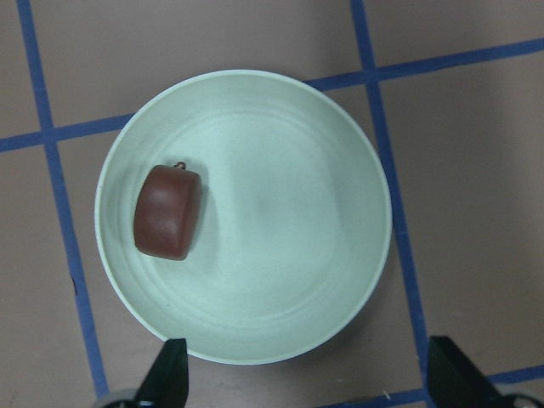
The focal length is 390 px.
[INFO] end effector to the plate at (284,263) axial: 5.0 inches
[INFO] the plate at (284,263) lateral offset from jaws: left: 0.2 inches
